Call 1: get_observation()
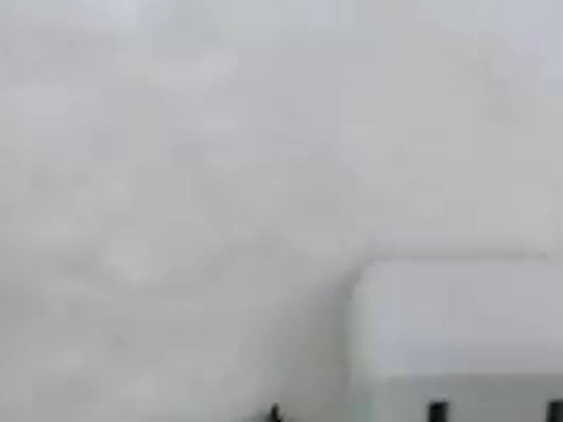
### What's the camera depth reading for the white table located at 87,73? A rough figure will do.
Roughly 0.10 metres

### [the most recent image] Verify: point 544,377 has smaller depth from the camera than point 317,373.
Yes

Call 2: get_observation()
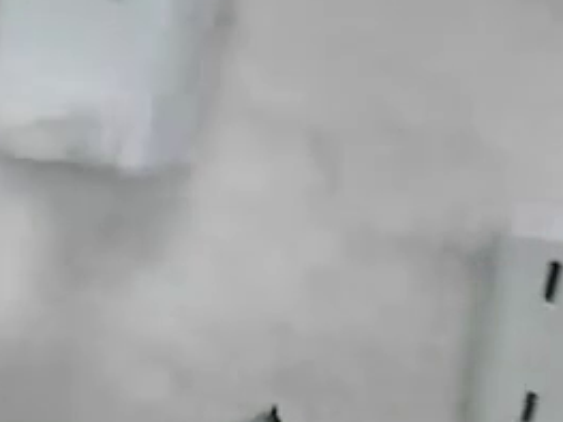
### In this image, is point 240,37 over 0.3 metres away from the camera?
No

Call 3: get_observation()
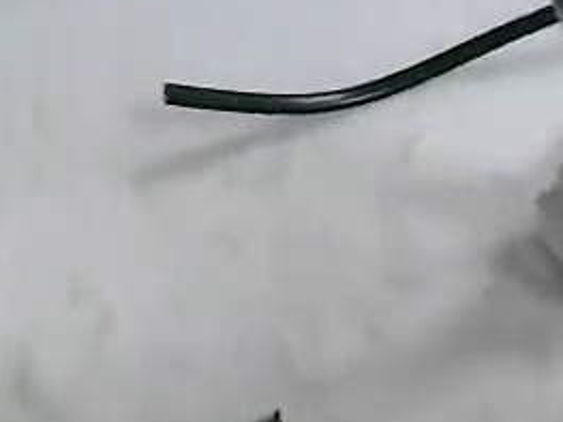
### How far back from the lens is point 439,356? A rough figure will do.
Roughly 0.22 metres

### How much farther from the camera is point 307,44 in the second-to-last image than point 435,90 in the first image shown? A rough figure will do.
0.07 metres

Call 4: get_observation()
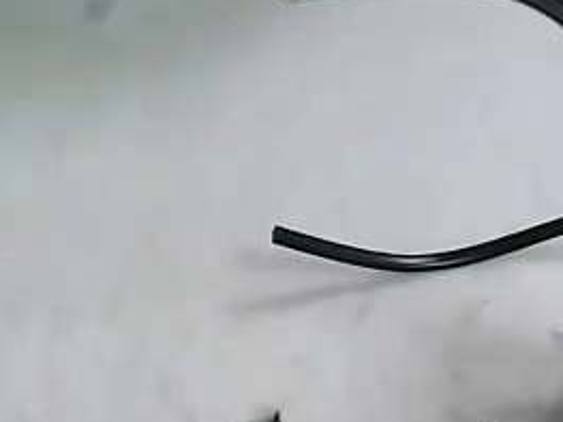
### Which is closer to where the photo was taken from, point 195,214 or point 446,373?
Point 446,373

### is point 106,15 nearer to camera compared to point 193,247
No

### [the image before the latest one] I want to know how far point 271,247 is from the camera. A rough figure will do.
Roughly 0.23 metres

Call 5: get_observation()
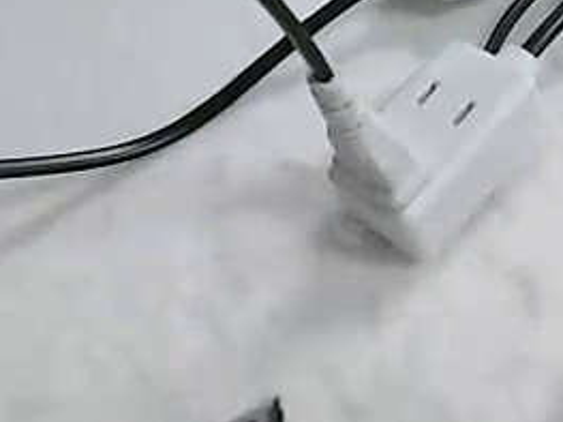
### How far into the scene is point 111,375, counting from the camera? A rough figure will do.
Roughly 0.24 metres

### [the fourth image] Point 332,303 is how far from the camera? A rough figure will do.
Roughly 0.27 metres

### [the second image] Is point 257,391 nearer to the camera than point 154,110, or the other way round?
Point 154,110

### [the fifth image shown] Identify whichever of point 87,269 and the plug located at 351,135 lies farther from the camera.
Point 87,269

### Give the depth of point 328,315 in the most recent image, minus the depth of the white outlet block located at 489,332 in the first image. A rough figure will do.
0.14 metres

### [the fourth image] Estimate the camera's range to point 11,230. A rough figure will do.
Roughly 0.30 metres

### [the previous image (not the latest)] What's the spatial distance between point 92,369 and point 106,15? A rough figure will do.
Roughly 0.16 metres

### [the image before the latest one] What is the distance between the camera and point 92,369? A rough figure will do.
Roughly 0.27 metres

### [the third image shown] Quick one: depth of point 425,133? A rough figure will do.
Roughly 0.24 metres

